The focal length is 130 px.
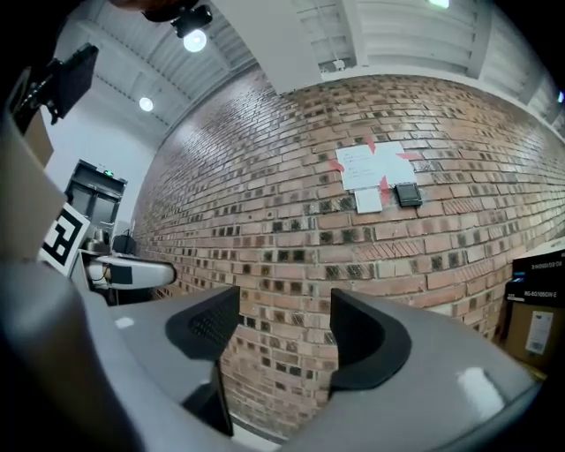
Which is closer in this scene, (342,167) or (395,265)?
(395,265)

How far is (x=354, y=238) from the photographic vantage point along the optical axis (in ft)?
1.401

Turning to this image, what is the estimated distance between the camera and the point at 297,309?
444 millimetres

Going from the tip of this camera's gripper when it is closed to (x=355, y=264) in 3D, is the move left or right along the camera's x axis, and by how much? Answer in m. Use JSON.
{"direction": "right", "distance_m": 0.245}

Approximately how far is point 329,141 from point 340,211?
1.178ft

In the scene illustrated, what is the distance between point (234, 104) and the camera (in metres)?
1.230

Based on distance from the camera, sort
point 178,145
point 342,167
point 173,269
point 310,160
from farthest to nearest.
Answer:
point 178,145 → point 310,160 → point 342,167 → point 173,269

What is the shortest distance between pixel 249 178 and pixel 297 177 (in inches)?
11.48

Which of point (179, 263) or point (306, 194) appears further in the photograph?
point (179, 263)

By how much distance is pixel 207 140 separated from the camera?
3.892 feet

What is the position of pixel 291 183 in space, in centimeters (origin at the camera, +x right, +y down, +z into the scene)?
(3.5, -18.8, 59.0)

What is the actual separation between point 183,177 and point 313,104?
1.415 m

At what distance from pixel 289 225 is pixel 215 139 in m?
1.203

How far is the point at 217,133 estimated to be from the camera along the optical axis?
1125 mm

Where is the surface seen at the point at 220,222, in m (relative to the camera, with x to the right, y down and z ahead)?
(-0.369, -0.016, 0.731)

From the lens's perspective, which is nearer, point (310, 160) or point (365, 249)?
point (365, 249)

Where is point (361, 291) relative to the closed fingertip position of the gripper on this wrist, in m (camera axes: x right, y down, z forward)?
(0.260, 0.166, 0.268)

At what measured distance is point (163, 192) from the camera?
4.756 ft

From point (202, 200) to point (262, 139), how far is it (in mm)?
597

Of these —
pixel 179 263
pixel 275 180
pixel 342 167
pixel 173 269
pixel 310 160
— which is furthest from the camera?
pixel 179 263

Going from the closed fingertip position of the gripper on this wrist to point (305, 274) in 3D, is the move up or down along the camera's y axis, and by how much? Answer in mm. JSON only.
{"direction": "down", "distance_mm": 130}

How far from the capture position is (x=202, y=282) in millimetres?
684

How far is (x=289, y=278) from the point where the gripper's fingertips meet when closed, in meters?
0.411

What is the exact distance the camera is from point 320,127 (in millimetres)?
607

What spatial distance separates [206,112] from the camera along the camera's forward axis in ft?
5.698

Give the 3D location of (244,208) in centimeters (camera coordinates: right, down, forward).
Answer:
(-20.7, -8.3, 67.3)

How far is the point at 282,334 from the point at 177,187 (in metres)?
1.644
